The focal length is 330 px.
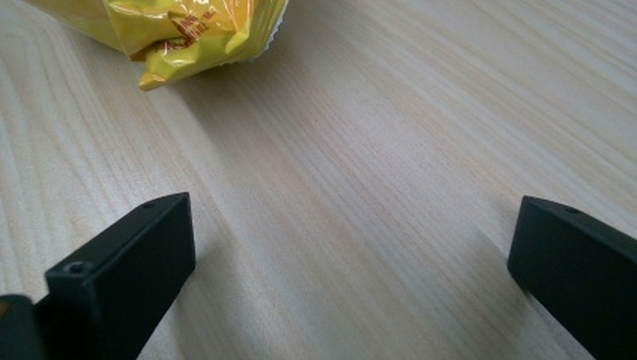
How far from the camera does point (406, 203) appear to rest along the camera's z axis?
0.348 feet

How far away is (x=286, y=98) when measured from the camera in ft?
0.41

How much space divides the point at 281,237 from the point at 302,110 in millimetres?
50

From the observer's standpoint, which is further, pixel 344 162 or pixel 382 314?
pixel 344 162

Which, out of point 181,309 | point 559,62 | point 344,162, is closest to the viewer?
point 181,309

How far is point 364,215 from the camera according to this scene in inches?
4.11

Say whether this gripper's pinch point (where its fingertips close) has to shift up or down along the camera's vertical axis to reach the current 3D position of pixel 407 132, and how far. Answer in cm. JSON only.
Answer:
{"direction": "up", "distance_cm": 2.6}

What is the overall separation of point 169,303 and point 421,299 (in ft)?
0.22

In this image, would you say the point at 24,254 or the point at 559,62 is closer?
the point at 24,254

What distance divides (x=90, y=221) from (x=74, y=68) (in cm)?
7.0

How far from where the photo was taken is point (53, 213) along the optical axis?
0.10m

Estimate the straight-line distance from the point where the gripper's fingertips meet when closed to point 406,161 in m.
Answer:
0.03

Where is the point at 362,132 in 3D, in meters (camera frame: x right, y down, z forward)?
(0.017, -0.018, 0.118)

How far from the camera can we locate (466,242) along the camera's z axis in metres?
0.10

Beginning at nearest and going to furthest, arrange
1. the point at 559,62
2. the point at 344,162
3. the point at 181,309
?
1. the point at 181,309
2. the point at 344,162
3. the point at 559,62

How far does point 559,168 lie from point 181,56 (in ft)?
0.41

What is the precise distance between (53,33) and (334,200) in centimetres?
14.2

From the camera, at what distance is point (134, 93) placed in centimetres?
12.5

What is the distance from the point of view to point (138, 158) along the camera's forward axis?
0.370 ft

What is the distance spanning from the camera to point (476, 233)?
0.10 metres

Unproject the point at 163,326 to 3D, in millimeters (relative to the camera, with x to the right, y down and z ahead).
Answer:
(-42, 40, 89)

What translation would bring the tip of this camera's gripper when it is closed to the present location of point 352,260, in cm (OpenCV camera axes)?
(0.2, 1.6, -1.5)

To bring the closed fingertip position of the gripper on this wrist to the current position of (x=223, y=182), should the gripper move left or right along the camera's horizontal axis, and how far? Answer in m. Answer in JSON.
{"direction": "left", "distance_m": 0.040}

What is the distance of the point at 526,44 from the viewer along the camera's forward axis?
14.0 centimetres

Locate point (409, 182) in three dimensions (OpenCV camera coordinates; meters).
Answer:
(0.031, 0.000, 0.110)

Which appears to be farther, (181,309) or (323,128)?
(323,128)
